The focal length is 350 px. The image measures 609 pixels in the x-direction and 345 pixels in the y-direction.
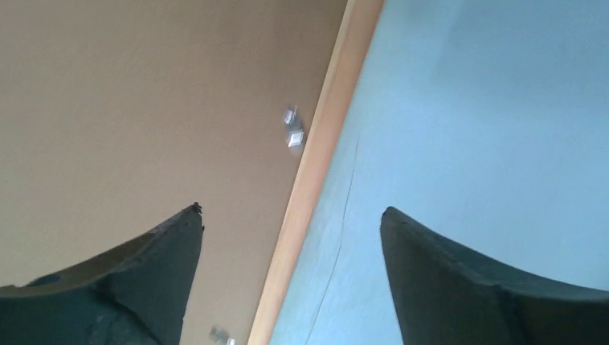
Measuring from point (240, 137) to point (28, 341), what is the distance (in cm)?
16.2

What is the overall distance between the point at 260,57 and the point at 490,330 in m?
0.16

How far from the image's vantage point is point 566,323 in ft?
0.17

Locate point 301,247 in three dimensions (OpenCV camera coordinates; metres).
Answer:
(-0.002, 0.051, 0.236)

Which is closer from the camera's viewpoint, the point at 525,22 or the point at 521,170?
the point at 525,22

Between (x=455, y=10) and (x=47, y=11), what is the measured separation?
8.58 inches

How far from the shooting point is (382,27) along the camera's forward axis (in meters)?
0.17

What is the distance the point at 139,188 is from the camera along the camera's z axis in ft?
0.76

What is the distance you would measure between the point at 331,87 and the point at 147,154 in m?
0.12

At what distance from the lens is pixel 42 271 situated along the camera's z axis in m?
0.29

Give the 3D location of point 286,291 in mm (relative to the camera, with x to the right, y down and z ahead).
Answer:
(-14, 89, 259)

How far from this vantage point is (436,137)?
0.19 meters

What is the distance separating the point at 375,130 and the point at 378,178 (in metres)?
0.03

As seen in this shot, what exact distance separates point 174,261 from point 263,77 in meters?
0.12

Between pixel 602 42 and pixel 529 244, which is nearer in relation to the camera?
pixel 602 42

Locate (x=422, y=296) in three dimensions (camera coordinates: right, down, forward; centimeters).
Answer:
(3.4, 3.6, 10.1)

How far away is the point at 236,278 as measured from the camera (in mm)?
260

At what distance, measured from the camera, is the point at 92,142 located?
222mm

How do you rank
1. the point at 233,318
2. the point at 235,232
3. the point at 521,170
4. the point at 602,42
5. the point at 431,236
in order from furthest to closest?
the point at 233,318 > the point at 235,232 > the point at 521,170 > the point at 602,42 > the point at 431,236

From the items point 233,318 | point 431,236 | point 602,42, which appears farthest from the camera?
point 233,318

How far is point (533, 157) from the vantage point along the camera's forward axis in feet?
0.61

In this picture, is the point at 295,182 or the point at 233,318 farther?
the point at 233,318

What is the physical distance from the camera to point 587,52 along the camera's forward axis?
0.16 m
